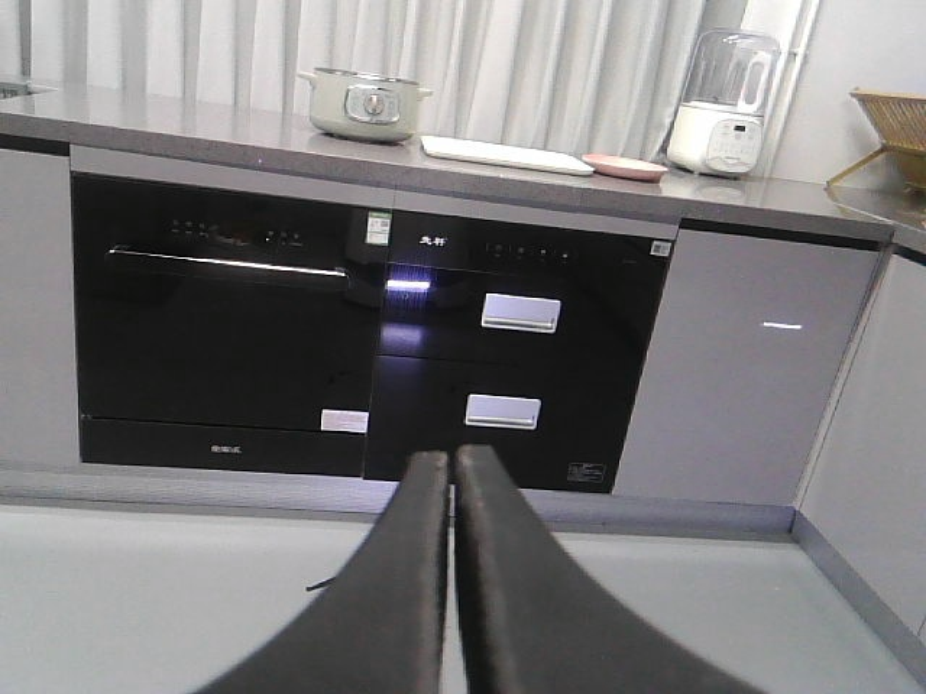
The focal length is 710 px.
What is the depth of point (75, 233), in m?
1.351
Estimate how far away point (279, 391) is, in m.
1.519
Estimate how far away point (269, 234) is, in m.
1.397
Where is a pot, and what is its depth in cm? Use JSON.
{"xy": [355, 104], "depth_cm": 152.0}
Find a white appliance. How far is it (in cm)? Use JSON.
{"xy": [715, 138], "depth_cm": 184.3}
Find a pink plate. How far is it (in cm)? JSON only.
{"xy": [622, 166], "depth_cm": 160.0}
